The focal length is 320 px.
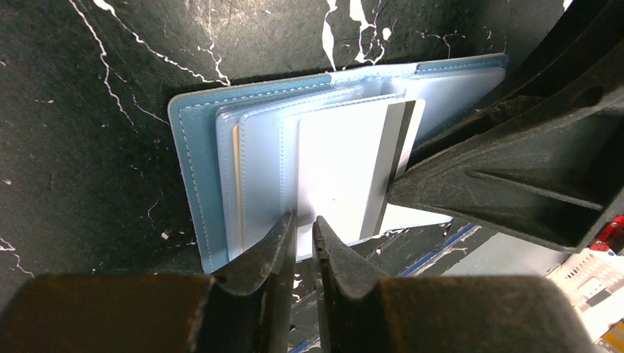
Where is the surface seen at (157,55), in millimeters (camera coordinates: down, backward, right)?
(-36, -91, -43)

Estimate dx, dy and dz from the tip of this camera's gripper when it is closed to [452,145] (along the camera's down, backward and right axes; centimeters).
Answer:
(-3.4, -0.1, 7.1)

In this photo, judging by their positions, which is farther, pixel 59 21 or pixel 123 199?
pixel 123 199

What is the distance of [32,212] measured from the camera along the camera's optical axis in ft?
0.324

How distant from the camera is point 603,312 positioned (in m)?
0.642

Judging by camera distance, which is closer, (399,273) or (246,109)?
(246,109)

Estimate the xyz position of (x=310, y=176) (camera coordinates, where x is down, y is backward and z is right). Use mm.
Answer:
(-1, -139, 2)

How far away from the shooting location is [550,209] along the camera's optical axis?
0.139 m

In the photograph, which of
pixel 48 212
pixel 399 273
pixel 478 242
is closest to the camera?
pixel 48 212

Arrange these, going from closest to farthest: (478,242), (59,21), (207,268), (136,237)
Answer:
(59,21) → (136,237) → (207,268) → (478,242)

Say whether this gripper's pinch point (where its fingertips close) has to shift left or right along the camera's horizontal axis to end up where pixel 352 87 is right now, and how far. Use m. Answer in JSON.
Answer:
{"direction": "right", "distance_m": 0.021}

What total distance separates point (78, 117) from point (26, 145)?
0.015 meters

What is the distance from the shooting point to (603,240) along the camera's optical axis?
133 mm

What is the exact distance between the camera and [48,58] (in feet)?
0.261

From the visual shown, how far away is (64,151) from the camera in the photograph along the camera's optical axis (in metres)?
0.094

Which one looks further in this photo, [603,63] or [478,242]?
[478,242]

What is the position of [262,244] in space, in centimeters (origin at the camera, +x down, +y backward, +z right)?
(2.1, -10.2, -1.4)

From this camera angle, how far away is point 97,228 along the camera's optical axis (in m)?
0.113

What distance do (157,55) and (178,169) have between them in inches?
1.59

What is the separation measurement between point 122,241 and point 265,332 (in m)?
0.086

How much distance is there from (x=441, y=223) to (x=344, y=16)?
200 millimetres

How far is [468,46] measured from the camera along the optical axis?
0.152 meters

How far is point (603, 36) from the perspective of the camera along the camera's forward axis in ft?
0.399

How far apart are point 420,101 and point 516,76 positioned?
0.047 meters

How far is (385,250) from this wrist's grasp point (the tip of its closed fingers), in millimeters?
114

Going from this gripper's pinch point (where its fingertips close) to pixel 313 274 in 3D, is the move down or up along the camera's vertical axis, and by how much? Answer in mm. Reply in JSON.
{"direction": "down", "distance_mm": 43}

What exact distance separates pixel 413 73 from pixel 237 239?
10.6 centimetres
